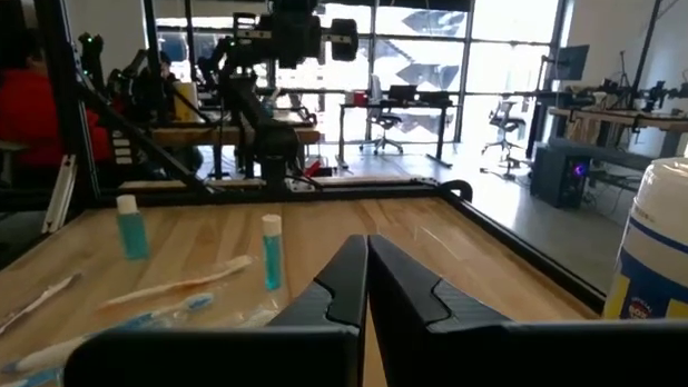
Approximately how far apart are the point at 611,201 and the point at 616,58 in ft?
5.603

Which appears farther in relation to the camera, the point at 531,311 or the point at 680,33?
the point at 680,33

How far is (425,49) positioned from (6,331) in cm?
490.0

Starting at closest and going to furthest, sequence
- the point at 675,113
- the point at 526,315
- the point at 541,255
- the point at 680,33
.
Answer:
the point at 526,315
the point at 541,255
the point at 675,113
the point at 680,33

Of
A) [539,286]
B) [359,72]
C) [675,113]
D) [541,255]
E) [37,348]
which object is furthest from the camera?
[359,72]

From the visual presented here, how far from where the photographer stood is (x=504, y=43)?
4.693 m

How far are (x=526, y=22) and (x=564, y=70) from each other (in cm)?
140.3

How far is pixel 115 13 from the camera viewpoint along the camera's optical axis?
134.43 inches

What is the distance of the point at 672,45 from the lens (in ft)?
10.782

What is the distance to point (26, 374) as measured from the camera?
302mm

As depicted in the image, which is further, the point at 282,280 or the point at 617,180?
the point at 617,180

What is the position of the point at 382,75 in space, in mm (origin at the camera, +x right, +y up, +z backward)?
(484, 1502, -4565)

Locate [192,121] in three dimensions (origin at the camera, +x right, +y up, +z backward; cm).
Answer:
(-75.2, 35.5, -176.7)

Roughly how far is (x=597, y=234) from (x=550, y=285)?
268.1 cm

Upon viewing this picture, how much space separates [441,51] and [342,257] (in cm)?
508.2

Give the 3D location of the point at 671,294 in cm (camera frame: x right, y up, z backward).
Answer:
(16.0, -4.9, -17.8)

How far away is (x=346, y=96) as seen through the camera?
4.277 metres

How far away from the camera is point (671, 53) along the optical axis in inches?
129.58

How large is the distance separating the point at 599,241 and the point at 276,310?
2814mm

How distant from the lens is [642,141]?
2.991 metres

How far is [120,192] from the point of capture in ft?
2.391

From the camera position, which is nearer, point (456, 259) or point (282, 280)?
point (282, 280)

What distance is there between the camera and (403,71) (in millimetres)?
4618
